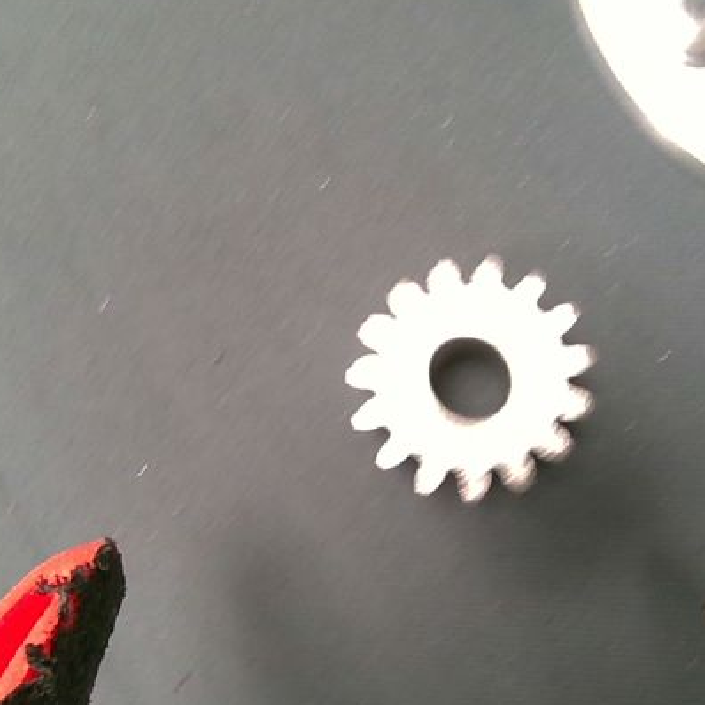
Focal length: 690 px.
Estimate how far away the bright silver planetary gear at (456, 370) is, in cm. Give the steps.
True size ~ 3.8 cm
Edges: (392, 316), (560, 457)
Size in the image = sqrt((560 - 392)**2 + (457 - 316)**2) = 219 px
Depth = focal length * true size / size in the image = 690 * 3.8 / 219 = 12.0 cm
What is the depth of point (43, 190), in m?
0.157
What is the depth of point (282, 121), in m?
0.150
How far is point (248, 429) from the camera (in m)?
0.147
